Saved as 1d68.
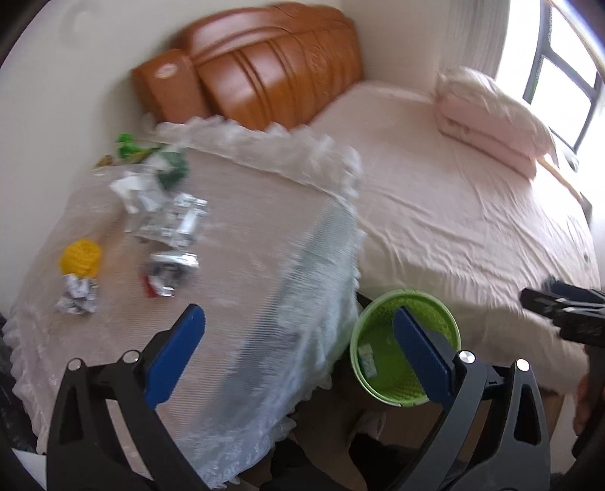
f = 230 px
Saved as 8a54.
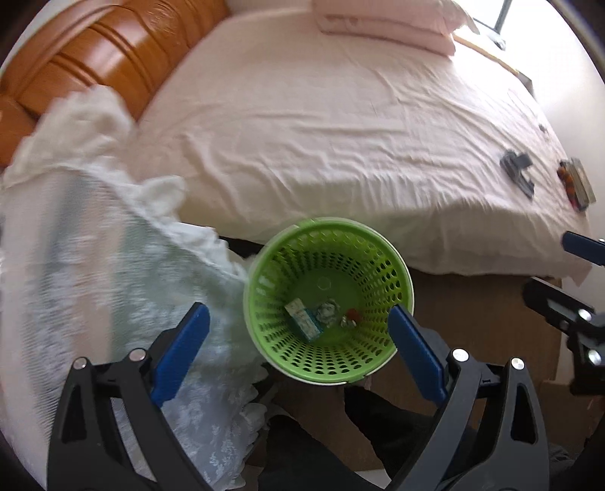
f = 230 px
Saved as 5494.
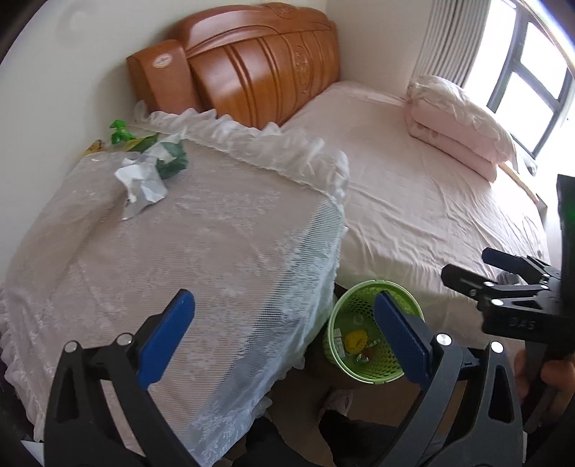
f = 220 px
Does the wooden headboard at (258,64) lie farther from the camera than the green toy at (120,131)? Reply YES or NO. YES.
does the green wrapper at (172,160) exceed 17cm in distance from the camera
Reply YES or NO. YES.
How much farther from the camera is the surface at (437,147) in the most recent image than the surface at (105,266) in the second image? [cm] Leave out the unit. 78.6
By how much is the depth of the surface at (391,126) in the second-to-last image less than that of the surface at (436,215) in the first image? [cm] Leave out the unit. 16.2
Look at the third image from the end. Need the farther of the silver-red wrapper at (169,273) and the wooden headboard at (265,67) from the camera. wooden headboard
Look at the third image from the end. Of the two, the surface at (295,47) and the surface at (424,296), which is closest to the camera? surface at (424,296)
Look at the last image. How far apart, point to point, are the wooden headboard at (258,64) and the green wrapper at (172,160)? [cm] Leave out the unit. 61.3
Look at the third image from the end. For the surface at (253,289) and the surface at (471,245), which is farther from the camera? surface at (471,245)
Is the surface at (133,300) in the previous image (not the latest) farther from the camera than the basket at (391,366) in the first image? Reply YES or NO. NO.
